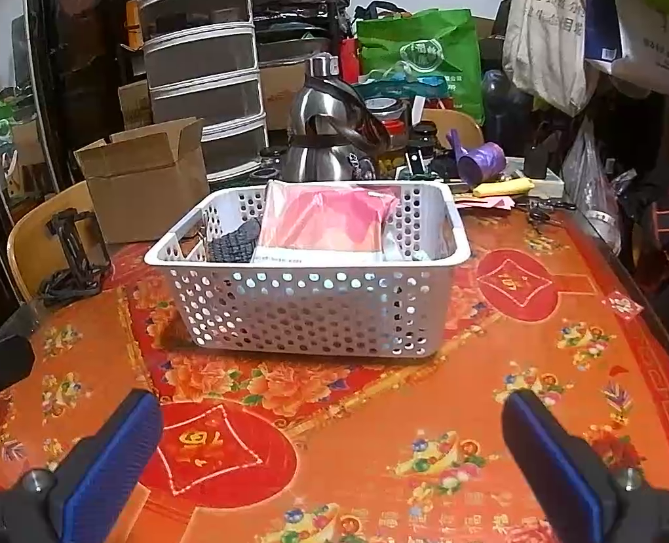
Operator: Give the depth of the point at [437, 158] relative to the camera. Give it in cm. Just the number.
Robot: 76.6
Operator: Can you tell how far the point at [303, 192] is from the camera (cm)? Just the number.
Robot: 40.8
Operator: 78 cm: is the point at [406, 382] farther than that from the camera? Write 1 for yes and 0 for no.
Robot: 0
